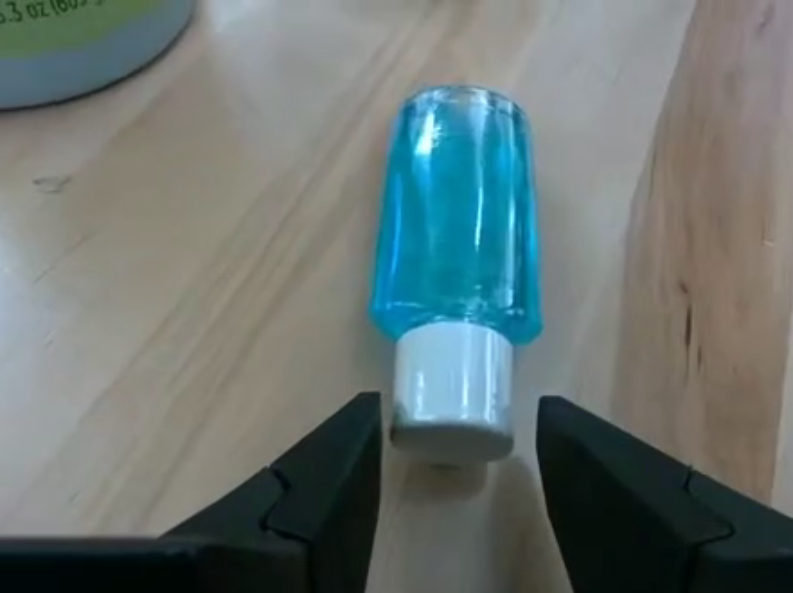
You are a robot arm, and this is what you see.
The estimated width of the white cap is 2.1 centimeters.
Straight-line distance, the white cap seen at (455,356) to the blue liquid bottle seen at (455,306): 1.1 centimeters.
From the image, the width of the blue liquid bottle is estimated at 3.3 centimeters.
